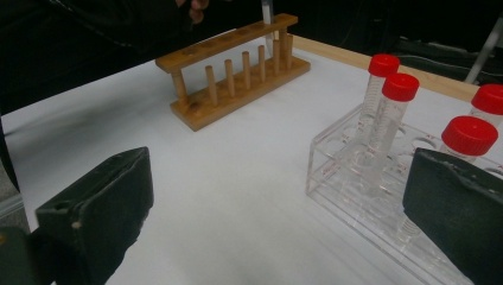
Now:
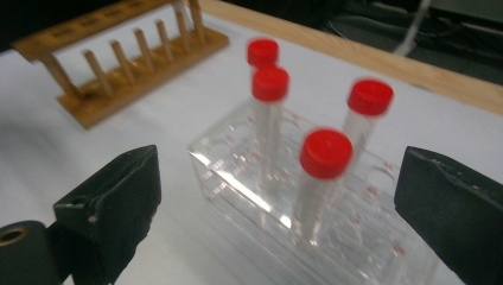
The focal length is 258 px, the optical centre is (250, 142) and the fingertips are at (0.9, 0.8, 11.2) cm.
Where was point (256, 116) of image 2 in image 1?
[377, 117]
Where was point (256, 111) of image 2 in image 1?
[383, 110]
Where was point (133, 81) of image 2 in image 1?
[233, 94]
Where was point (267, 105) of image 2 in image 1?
[396, 104]
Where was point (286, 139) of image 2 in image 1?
[394, 144]
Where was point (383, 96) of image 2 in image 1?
out of view
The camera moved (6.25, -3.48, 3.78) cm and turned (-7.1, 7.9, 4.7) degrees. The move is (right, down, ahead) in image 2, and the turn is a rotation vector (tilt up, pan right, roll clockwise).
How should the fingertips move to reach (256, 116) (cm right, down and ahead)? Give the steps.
In image 1: (377, 117)
Lens distortion: small
With the camera's turn undone = (377, 117) rotated by (7.1, -7.9, -4.7) degrees = (334, 78)
Parallax in x = 334 − 256 = 78 px
Pixels from centre = 334 − 250 = 84 px
Depth = (focal length × move right − pixels from centre × move ahead) / parallax = (258 × 6.25 − 84 × 3.78) / 78 = (1612.5 − 317.52) / 78 = 1294.98 / 78 = 16.6 cm
Right of the camera = (x − centre x) × depth / focal length = (256 − 250) × 16.6 / 258 = 0.4 cm
Down from the camera = (y − centre y) × depth / focal length = (116 − 142) × 16.6 / 258 = -1.7 cm
From the fingertips = (right, down, depth) − fingertips = (0.4, -1.7, 16.6) − (0.9, 0.8, 11.2) = (-0.5, -2.5, 5.4) cm
Between the fingers? no
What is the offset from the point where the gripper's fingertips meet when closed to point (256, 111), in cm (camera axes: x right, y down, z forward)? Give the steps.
In image 1: (383, 110)
Lens distortion: small
With the camera's turn undone = (383, 110) rotated by (7.1, -7.9, -4.7) degrees = (339, 71)
Parallax in x = 339 − 256 = 83 px
Pixels from centre = 339 − 250 = 89 px
Depth = (focal length × move right − pixels from centre × move ahead) / parallax = (258 × 6.25 − 89 × 3.78) / 83 = (1612.5 − 336.42) / 83 = 1276.08 / 83 = 15.4 cm
Right of the camera = (x − centre x) × depth / focal length = (256 − 250) × 15.4 / 258 = 0.4 cm
Down from the camera = (y − centre y) × depth / focal length = (111 − 142) × 15.4 / 258 = -1.9 cm
From the fingertips = (right, down, depth) − fingertips = (0.4, -1.9, 15.4) − (0.9, 0.8, 11.2) = (-0.5, -2.7, 4.2) cm
Between the fingers? no
